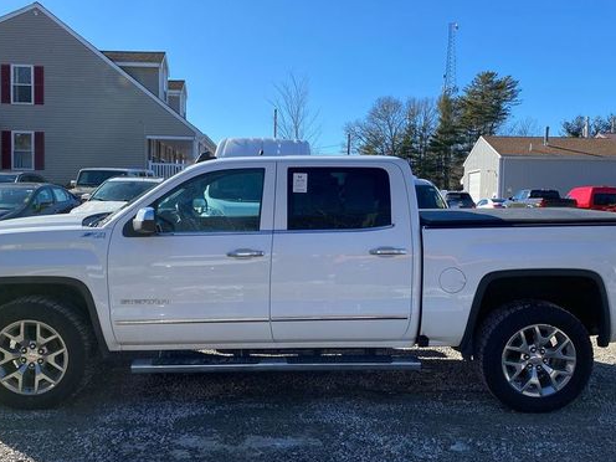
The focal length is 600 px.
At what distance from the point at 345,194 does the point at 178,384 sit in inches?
85.1

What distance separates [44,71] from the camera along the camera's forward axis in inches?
1037

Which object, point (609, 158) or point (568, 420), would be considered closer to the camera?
point (568, 420)

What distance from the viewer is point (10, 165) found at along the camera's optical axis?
26.3 meters

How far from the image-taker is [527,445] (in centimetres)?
395

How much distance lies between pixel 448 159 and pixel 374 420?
58.9 m

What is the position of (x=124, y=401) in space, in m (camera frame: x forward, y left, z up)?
(4.66, 1.42, -1.33)

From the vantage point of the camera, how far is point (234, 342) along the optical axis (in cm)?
436

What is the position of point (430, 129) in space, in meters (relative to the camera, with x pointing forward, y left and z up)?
(63.24, -12.79, 10.59)

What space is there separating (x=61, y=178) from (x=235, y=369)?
981 inches

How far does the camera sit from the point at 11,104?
26459 millimetres

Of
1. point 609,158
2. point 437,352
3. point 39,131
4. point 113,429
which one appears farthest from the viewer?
point 609,158

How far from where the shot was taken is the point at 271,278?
427cm

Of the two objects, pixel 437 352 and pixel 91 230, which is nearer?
pixel 91 230

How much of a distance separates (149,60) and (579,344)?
27844 millimetres

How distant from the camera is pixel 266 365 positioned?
4.25 m

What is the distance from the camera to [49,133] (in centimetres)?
2653

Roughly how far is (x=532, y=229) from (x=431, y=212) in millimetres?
1029

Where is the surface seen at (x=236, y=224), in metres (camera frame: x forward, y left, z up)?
(4.38, 0.52, 0.05)

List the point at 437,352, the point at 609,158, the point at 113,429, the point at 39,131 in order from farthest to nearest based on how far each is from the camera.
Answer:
the point at 609,158 > the point at 39,131 > the point at 437,352 > the point at 113,429

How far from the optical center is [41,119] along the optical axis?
26.5 meters

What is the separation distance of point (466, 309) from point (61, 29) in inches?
1040
